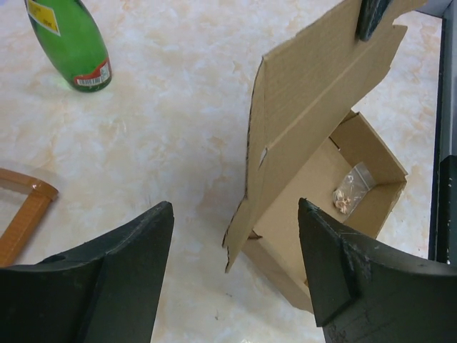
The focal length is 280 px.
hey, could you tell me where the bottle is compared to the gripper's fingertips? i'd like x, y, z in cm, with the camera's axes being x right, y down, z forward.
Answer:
(-18.2, -17.5, 15.1)
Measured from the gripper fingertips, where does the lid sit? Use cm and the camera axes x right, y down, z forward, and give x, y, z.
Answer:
(4.3, -6.9, -0.5)
